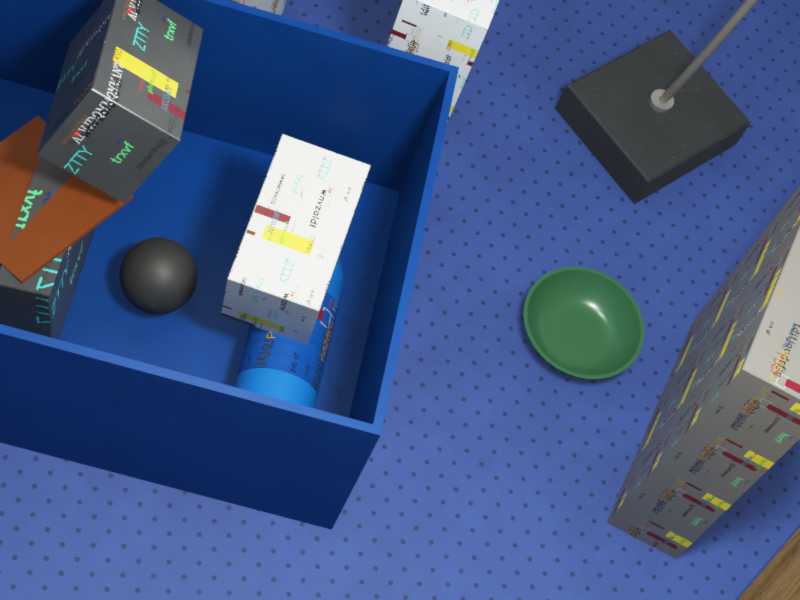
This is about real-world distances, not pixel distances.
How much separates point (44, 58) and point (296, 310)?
12.23 inches

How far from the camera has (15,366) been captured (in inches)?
45.10

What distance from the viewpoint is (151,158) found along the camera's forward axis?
1.200 meters

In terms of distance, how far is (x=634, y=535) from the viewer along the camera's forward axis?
1.325 metres

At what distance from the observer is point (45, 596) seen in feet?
3.974

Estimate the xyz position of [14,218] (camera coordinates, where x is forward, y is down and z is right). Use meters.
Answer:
(1.235, -0.056, -0.267)

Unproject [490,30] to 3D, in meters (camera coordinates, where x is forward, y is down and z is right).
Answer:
(1.524, -0.230, 0.077)

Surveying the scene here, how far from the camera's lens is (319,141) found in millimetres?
1385

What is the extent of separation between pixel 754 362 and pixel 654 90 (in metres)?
0.435

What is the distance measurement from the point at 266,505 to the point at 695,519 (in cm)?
30.5

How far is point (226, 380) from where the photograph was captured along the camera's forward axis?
1.313 meters

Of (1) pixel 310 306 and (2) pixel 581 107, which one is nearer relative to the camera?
(1) pixel 310 306

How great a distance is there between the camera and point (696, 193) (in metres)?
1.490

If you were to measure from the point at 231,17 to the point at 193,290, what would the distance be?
200 mm

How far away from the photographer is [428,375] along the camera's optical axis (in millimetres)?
1355

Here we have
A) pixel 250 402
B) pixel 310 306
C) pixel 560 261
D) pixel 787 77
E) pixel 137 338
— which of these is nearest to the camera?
pixel 250 402

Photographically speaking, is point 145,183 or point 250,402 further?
point 145,183

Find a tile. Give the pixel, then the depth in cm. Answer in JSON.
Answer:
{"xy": [53, 218], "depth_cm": 123.6}
